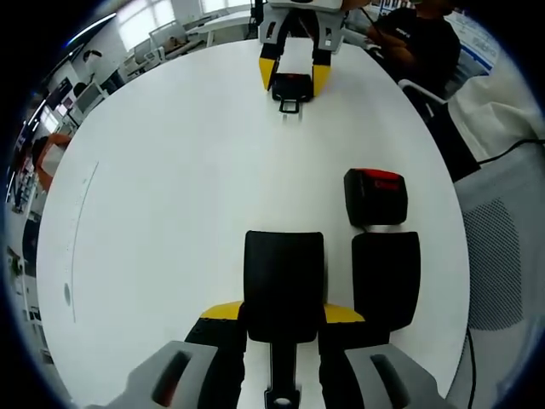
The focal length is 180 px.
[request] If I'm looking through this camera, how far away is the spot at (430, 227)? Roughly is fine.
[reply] Approx. 13 centimeters.
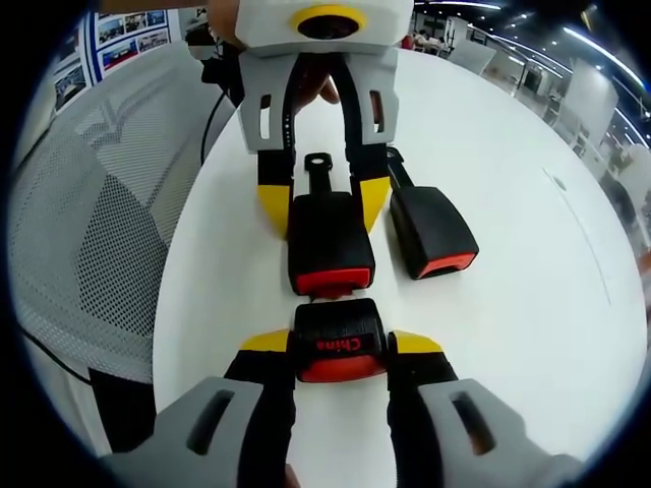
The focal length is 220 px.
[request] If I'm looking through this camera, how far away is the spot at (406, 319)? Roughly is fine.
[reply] Approx. 13 centimeters.
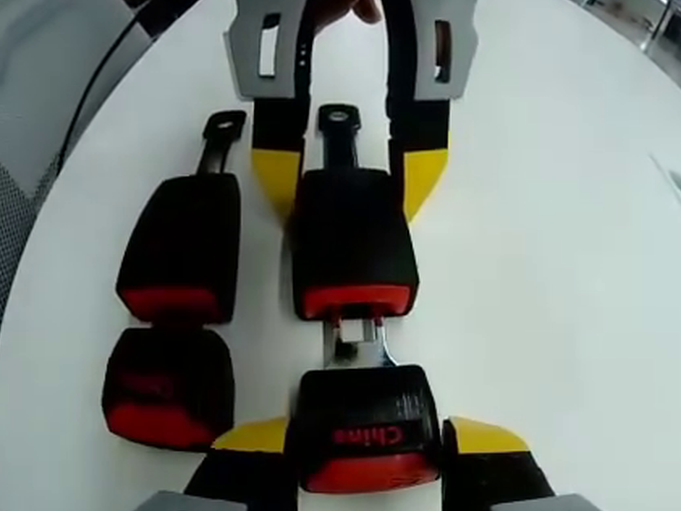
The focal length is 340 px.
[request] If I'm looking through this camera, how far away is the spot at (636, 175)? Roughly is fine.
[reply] Approx. 22 centimeters.
